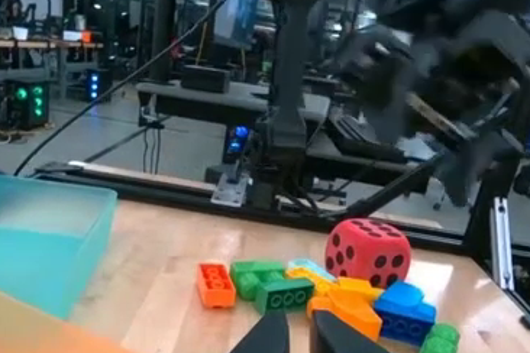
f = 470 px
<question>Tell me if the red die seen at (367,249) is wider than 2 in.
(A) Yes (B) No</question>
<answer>(A)</answer>
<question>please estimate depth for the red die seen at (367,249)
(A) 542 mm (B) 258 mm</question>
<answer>(A)</answer>
